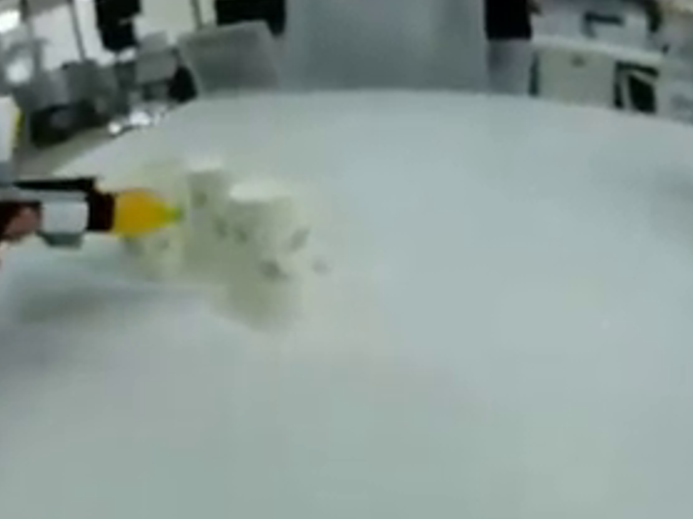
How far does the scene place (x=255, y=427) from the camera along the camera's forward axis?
0.256 m

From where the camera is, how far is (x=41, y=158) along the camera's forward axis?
13.777 feet

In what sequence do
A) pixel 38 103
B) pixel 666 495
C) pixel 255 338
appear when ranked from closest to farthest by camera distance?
pixel 666 495
pixel 255 338
pixel 38 103

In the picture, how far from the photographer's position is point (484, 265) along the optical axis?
39.4 cm

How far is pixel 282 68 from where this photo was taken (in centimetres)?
115.8

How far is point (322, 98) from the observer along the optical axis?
107.5 centimetres

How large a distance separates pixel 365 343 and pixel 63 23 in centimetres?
593.0

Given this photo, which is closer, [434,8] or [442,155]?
[442,155]

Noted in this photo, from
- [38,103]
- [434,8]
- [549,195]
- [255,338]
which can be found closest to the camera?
[255,338]

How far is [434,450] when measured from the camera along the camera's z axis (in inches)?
9.31

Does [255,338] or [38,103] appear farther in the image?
[38,103]

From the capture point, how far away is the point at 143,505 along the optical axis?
8.29 inches

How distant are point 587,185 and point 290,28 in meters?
0.812

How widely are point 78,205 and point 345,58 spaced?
2.976 ft

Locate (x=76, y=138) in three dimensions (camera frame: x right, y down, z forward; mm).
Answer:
(-2541, -1270, 4582)

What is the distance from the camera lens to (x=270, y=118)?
925 millimetres

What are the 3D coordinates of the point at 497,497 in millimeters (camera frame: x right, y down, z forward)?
(69, 101, 209)

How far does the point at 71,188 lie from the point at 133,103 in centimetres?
502.2

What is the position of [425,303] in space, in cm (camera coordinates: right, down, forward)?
(5.3, 2.8, 35.3)

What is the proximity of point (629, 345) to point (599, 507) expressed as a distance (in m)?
0.133

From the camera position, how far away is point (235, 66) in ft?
6.778

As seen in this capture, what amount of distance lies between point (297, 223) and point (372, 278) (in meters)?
0.087

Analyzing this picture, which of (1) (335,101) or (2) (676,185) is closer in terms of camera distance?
(2) (676,185)
